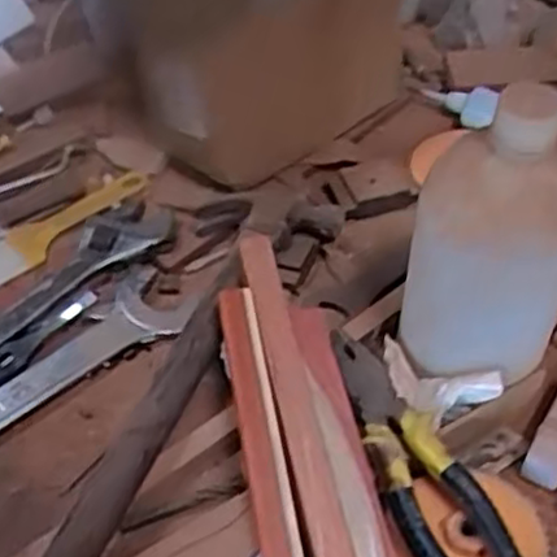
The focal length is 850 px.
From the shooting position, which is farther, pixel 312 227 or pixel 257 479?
pixel 312 227

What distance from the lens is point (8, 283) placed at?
2.026 ft

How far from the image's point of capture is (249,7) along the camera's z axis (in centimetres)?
65.6

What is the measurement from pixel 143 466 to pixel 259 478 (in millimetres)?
71

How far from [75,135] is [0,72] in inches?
3.69

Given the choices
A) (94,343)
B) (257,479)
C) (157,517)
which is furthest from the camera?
(94,343)

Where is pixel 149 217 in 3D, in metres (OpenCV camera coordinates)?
(-0.094, -0.044, 0.641)

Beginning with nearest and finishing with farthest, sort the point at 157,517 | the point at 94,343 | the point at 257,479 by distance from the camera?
the point at 257,479 < the point at 157,517 < the point at 94,343

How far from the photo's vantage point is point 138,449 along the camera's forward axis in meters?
0.475

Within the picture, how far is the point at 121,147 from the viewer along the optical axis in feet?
2.282

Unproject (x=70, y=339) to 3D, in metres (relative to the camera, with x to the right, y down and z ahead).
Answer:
(-0.139, 0.042, 0.577)

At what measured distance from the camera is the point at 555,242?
1.418 feet

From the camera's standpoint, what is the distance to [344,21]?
682mm

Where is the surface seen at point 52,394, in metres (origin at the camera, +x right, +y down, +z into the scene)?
(-0.146, 0.075, 0.555)

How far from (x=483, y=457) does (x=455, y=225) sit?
0.516ft

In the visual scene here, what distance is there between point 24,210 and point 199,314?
195 mm

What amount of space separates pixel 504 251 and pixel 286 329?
13.6 cm

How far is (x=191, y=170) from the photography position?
0.672 m

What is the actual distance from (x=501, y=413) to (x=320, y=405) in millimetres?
133

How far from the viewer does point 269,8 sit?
0.656 m

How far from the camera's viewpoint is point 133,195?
0.665 m

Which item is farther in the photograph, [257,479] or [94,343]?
[94,343]
